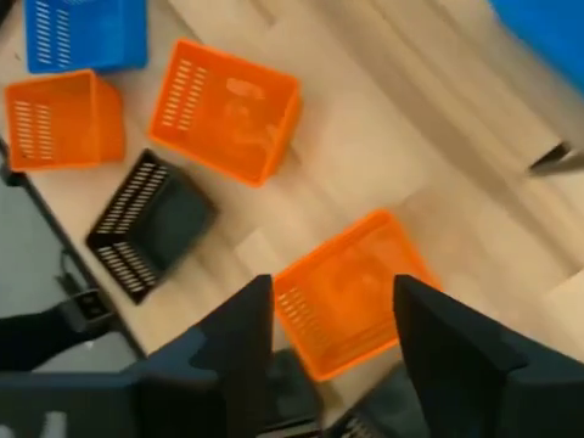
| the point at column 409, row 183 z-depth | 15.9 in |
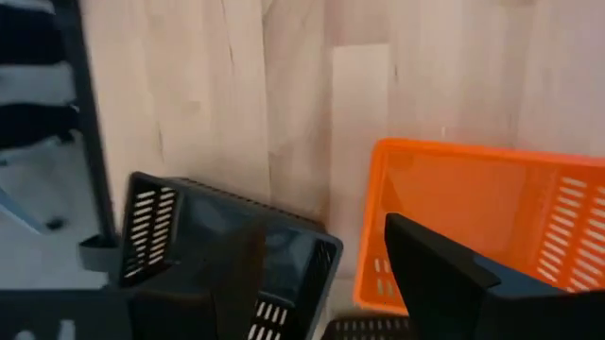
| the point at column 292, row 14 z-depth | 8.8 in |
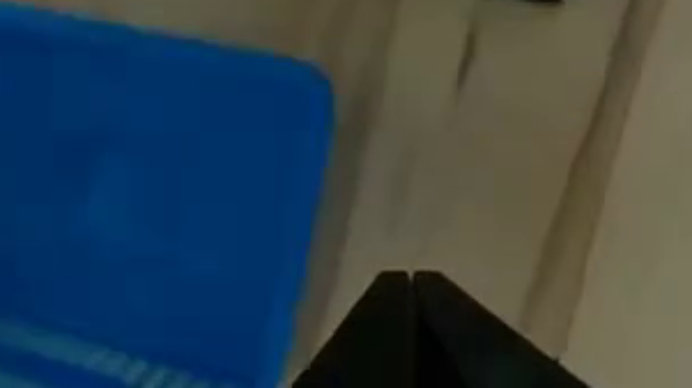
| the point at column 12, row 187 z-depth | 9.7 in |
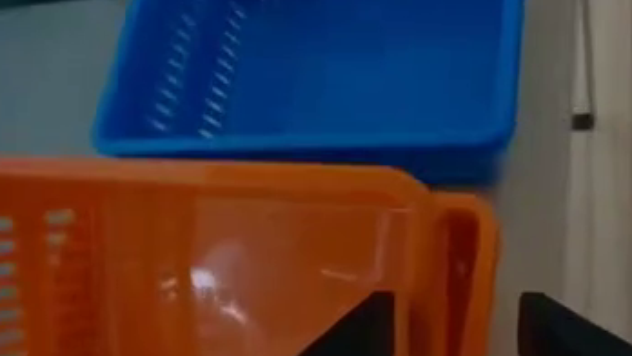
| the point at column 111, row 146 z-depth | 8.7 in |
